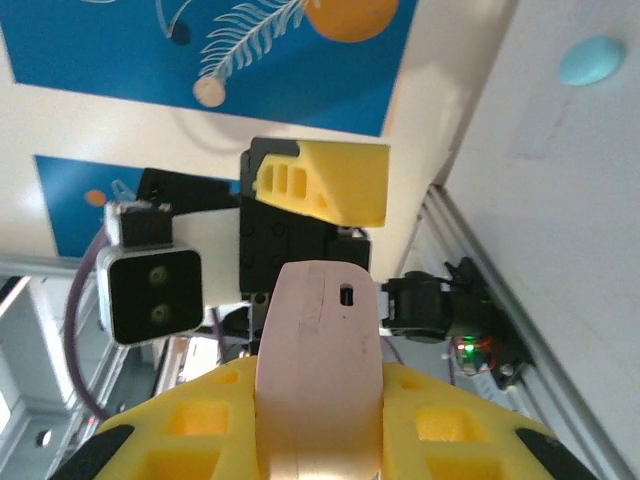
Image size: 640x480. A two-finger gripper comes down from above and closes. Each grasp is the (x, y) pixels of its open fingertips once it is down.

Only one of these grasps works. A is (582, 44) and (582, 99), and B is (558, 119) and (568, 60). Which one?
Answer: A

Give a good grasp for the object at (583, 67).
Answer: [[590, 94], [602, 31]]

